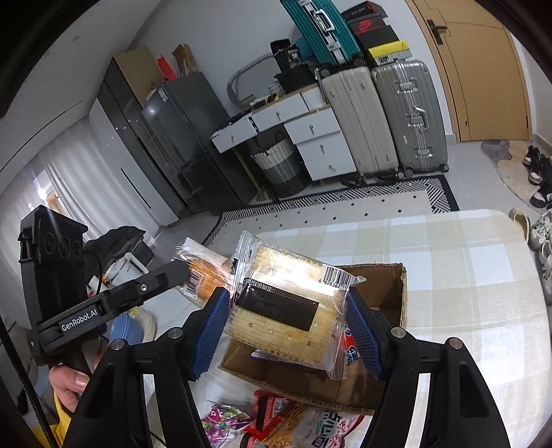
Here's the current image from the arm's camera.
please estimate depth for the point at (368, 85)
=> 38.6in.
How do the point at (393, 115) and the point at (308, 167) compare, which is closer to the camera?
=> The point at (393, 115).
Note to self: check how much farther the point at (235, 212) is from the camera than the point at (260, 253).
=> 80.7in.
Is it the point at (379, 83) or the point at (257, 406) that's closer to the camera?
=> The point at (257, 406).
